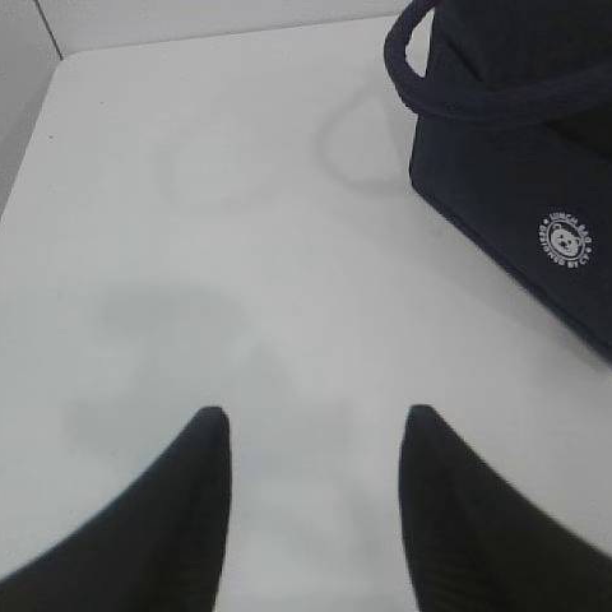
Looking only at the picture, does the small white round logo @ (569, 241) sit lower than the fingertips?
No.
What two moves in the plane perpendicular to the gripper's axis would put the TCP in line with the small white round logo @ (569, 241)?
The gripper should go 145 millimeters to the right and 28 millimeters down.
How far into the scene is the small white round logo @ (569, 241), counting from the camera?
Close to 355 millimeters.
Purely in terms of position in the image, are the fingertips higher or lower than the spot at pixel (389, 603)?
The fingertips are higher in the image.
